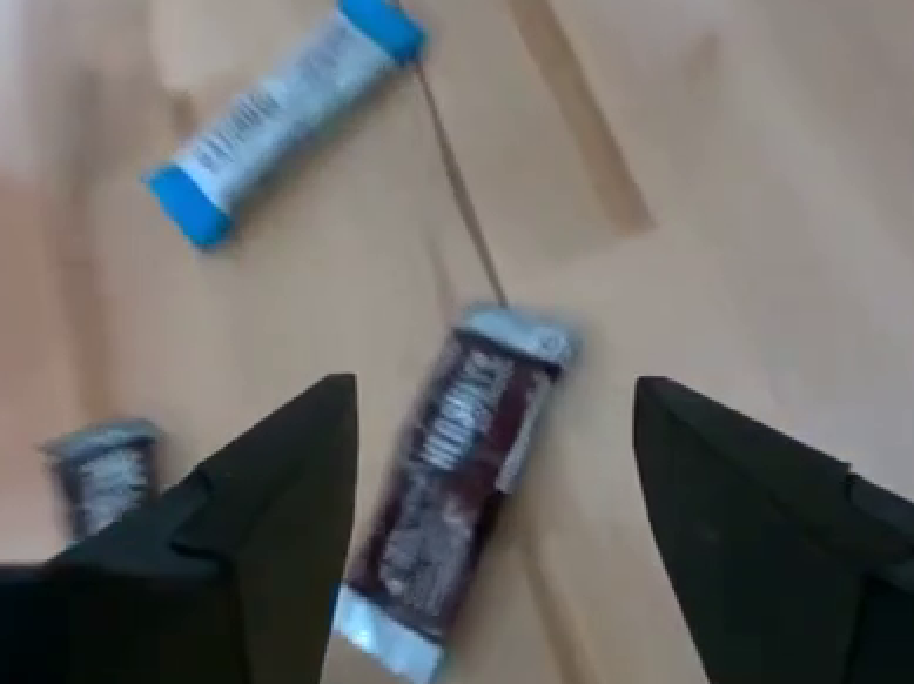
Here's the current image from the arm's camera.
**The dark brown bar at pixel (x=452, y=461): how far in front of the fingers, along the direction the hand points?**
60mm.

